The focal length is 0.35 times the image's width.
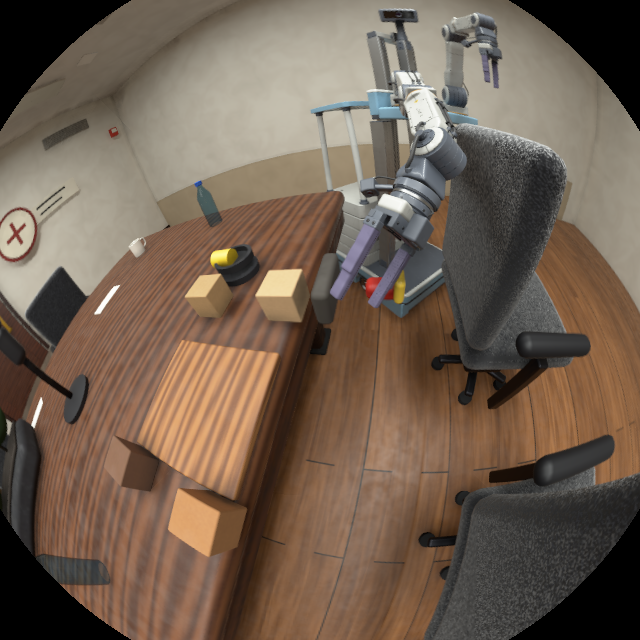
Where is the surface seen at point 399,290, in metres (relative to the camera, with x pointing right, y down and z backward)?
(0.126, -0.047, -0.337)

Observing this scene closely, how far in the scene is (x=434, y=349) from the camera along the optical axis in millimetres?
1111

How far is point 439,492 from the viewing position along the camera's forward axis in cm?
66.0

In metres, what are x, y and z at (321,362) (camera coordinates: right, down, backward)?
(0.008, 0.231, -1.201)

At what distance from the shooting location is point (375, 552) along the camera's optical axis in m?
0.544

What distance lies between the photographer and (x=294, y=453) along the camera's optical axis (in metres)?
0.909

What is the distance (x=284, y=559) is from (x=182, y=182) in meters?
4.712

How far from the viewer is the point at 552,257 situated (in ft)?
4.452

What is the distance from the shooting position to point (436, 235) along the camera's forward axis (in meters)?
1.786

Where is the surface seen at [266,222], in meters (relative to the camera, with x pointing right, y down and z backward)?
(-0.193, -0.352, -0.741)

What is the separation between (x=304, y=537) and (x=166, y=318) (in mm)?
1009

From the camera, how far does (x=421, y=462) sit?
2.533 ft

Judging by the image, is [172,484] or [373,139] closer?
[172,484]

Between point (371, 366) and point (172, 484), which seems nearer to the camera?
point (172, 484)

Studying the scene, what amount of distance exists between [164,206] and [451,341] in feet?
16.316

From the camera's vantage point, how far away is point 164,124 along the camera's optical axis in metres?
1.951

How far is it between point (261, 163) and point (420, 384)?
3247 mm

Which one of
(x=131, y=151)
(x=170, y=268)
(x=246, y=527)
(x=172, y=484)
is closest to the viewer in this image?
(x=246, y=527)

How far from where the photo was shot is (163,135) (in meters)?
2.112

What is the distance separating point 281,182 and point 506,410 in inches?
136.76

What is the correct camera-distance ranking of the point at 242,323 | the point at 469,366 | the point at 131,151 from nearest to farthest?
the point at 242,323, the point at 469,366, the point at 131,151

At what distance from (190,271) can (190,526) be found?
2.249 ft
